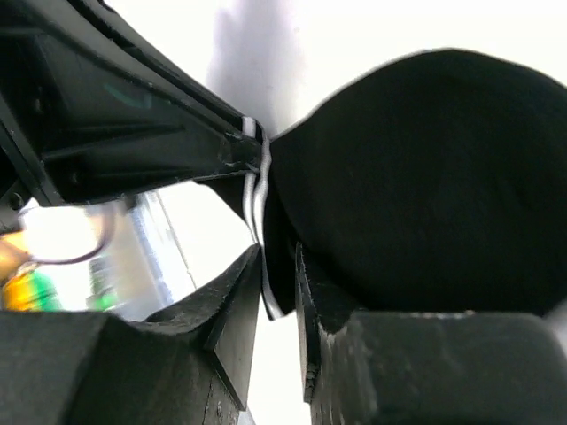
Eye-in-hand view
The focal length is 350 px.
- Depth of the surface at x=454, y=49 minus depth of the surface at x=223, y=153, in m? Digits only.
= -0.058
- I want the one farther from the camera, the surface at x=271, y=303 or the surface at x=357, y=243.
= surface at x=271, y=303
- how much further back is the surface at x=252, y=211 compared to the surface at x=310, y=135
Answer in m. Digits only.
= 0.023
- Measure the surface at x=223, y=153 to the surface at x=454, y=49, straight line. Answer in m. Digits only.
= 0.091
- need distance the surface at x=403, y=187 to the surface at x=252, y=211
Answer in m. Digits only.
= 0.070
